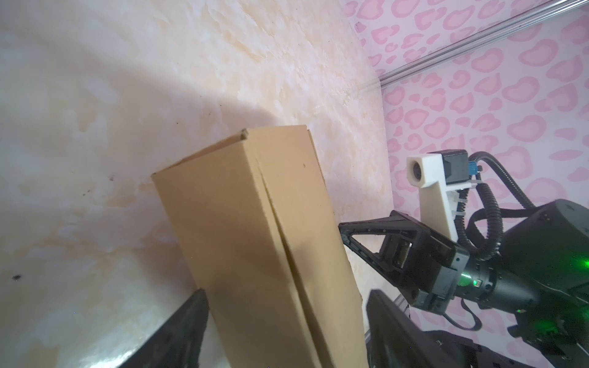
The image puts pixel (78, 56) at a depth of 118mm.
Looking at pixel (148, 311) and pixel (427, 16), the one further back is pixel (427, 16).
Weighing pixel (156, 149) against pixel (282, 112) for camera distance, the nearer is pixel (156, 149).
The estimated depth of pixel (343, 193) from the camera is 385mm.
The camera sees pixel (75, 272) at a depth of 105mm.
